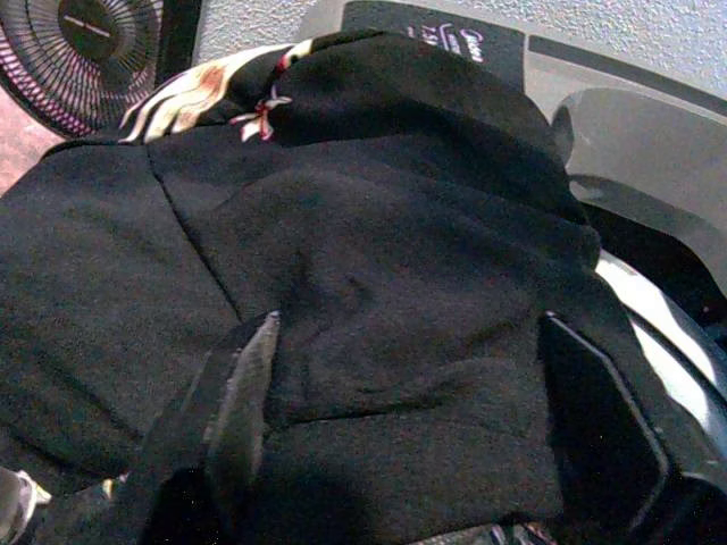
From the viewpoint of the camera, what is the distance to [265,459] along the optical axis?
93mm

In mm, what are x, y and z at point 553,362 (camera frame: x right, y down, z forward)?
(41, 21, 101)

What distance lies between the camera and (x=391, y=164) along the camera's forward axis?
15.5 centimetres

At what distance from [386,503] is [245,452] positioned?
0.090ft

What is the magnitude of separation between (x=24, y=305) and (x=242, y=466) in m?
0.075

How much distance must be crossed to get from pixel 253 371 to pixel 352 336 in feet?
0.074

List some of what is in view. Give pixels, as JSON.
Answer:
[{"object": "fan", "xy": [86, 51]}]

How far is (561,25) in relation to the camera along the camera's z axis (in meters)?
0.464

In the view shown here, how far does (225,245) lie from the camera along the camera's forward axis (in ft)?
0.410

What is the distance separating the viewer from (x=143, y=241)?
0.406ft

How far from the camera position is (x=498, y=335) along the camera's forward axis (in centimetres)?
10.9

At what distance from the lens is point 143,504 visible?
0.199 feet

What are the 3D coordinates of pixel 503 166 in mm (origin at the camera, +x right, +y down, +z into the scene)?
(50, -37, 167)

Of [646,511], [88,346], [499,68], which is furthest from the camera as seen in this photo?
[499,68]

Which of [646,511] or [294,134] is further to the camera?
[294,134]

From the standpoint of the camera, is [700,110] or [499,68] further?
[700,110]

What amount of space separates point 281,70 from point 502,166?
9.6 cm

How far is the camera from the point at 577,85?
27.4 cm
